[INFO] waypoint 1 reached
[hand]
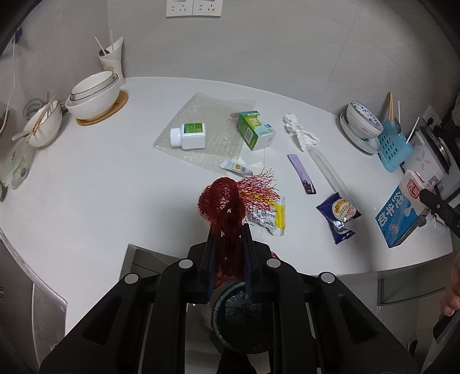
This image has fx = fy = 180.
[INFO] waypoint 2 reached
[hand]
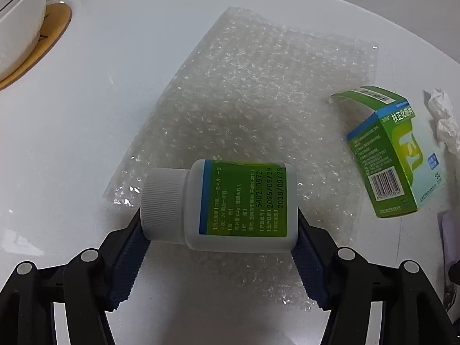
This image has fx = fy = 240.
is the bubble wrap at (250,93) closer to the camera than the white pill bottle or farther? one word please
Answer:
Farther
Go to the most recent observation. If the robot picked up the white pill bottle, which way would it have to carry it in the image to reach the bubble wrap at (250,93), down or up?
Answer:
Up
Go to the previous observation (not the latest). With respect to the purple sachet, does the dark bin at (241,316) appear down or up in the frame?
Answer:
Down
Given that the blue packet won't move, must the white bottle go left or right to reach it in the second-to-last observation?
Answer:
Right
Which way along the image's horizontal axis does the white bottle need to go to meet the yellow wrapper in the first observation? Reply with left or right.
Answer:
Right
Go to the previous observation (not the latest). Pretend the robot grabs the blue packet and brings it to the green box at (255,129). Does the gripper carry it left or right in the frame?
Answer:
Left
